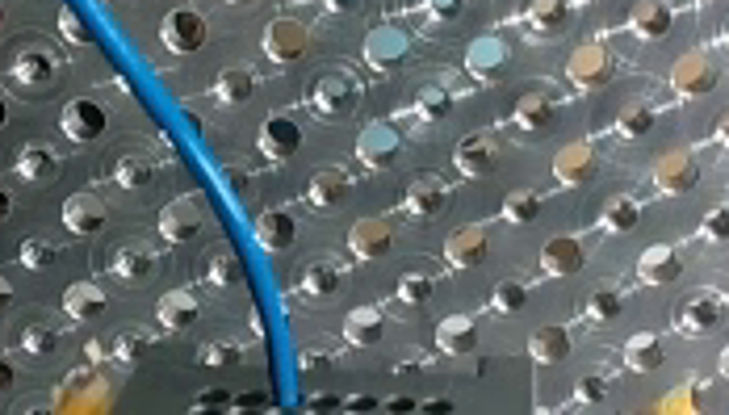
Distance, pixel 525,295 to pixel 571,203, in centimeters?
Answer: Around 2.2 cm, point to point.
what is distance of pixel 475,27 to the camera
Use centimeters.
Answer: It's roughly 24.8 cm from the lens.
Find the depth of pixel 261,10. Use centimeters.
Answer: Somewhere near 24.9 cm.
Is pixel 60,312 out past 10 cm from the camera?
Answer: yes
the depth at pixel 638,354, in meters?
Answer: Roughly 0.271 m from the viewpoint.
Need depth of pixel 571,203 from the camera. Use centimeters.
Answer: Pixel 571,203 sits about 25.9 cm away.
